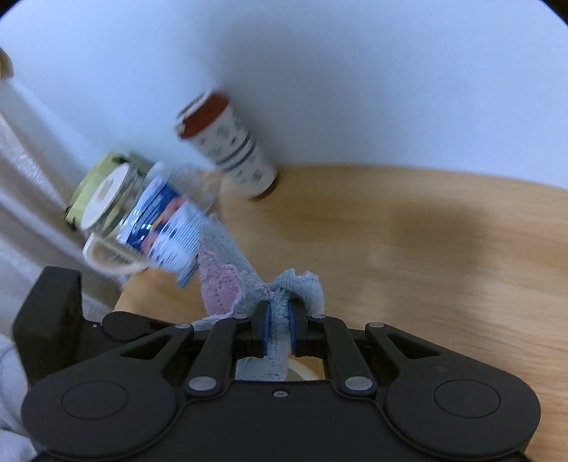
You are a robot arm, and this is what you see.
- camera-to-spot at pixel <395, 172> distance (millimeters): 293
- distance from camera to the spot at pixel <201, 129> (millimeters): 312
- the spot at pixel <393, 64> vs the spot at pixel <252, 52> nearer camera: spot at pixel <393, 64>
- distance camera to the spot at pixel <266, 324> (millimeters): 101
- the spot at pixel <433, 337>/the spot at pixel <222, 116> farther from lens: spot at pixel <222, 116>
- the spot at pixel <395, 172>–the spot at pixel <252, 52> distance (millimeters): 235
